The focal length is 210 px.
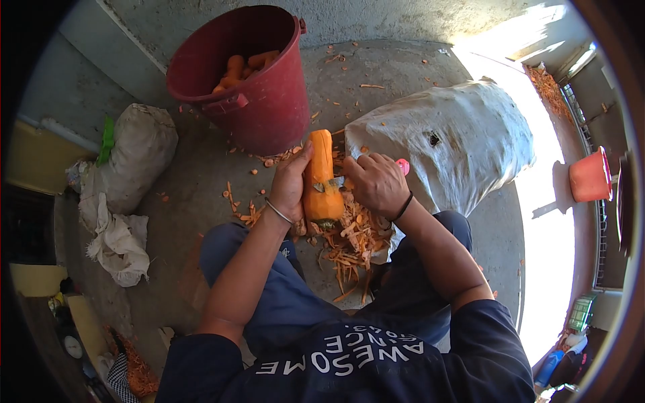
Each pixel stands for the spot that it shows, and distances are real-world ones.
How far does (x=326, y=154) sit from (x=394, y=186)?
0.124 meters

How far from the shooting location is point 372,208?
339 mm

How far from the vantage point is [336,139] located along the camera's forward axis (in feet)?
2.911

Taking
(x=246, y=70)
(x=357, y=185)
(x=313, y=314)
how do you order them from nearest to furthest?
(x=357, y=185), (x=313, y=314), (x=246, y=70)

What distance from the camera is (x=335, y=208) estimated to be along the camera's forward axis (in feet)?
1.086

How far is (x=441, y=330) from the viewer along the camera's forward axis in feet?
1.105

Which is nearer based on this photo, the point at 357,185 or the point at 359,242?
the point at 357,185

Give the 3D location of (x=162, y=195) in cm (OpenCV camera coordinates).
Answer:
(-83.3, -4.8, 86.6)

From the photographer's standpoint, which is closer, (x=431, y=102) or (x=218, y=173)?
(x=431, y=102)

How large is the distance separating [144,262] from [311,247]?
31.99 inches

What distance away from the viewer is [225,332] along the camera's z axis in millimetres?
247

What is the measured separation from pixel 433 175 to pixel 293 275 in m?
0.556

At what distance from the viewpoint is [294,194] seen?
0.311 metres

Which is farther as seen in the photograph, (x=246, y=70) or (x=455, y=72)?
(x=455, y=72)

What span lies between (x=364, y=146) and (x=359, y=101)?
298 millimetres

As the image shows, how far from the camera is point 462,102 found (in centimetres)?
54.9

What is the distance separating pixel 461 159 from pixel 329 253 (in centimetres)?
61.6

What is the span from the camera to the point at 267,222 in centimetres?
31.1

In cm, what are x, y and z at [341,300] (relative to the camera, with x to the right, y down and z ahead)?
(9.3, 39.9, 78.9)

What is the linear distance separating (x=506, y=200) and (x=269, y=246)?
118.1cm

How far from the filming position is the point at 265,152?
34.17 inches

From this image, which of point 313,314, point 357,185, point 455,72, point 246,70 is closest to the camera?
point 357,185

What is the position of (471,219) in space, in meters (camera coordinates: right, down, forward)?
(0.723, 0.071, 0.791)
